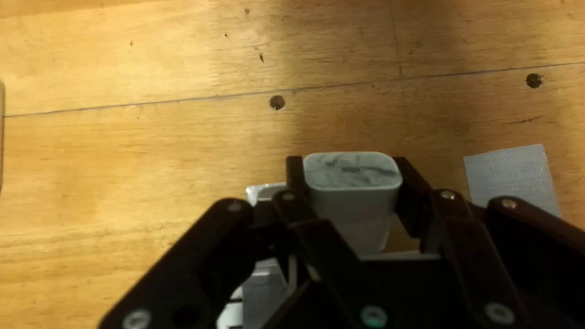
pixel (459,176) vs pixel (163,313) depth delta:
12.8 cm
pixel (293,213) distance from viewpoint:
11.1 cm
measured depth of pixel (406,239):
19.4 cm
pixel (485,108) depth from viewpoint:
20.8 cm
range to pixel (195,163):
21.5 cm
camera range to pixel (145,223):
20.9 cm
